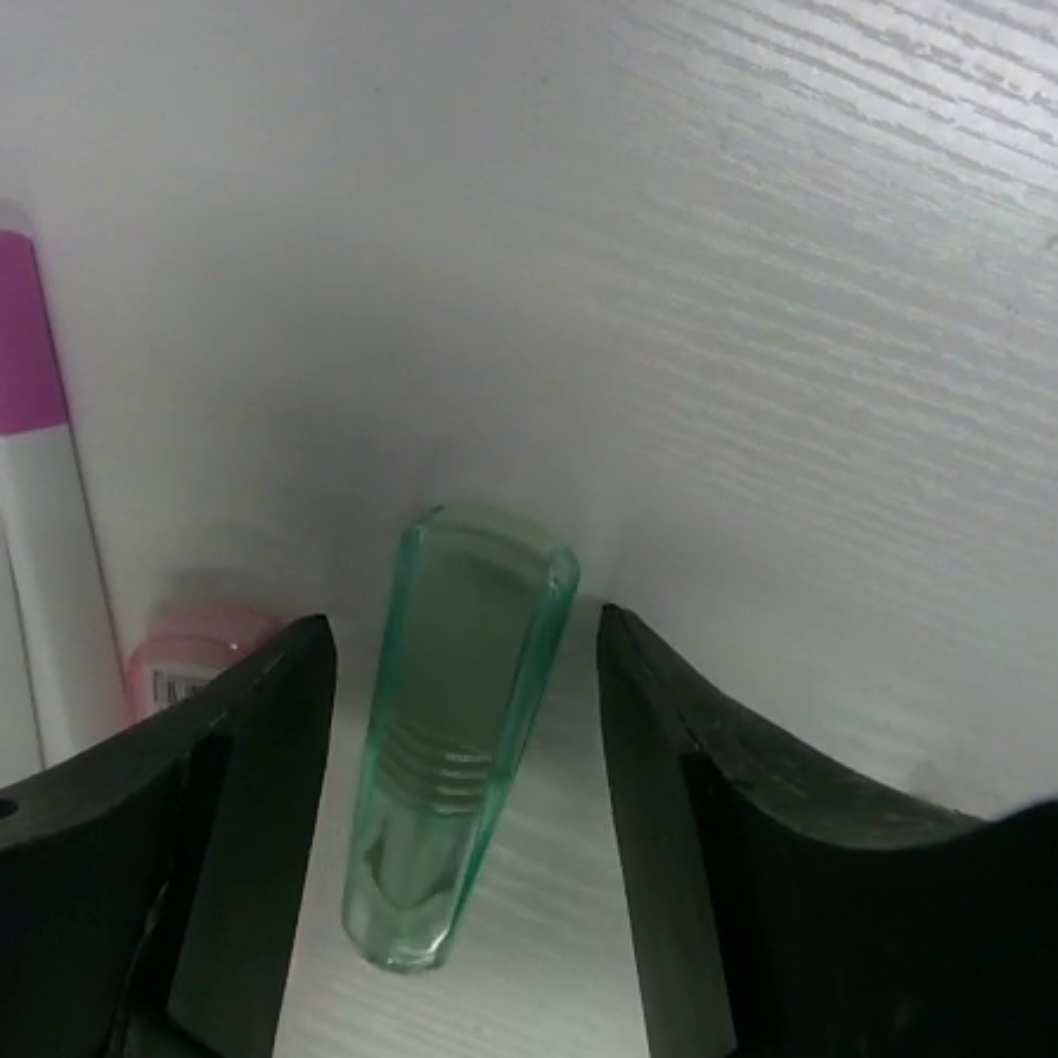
distance from the green stick at (443,746) to the pink stick at (197,640) is roughly four centimetres
The camera depth at the green stick at (443,746) is fifteen centimetres.
